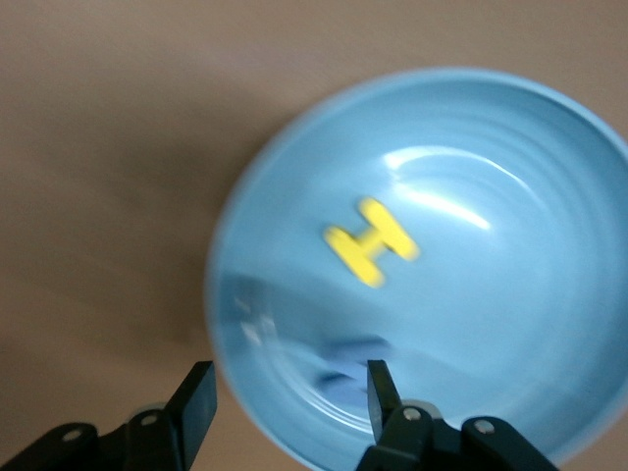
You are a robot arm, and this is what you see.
> Along the approach vector, what's the offset from the TCP to the blue plate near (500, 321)? (in mm)
22mm
> Shift the hand to face the blue plate: how much over and up or down? (in mm)
101mm to the right and 16mm up
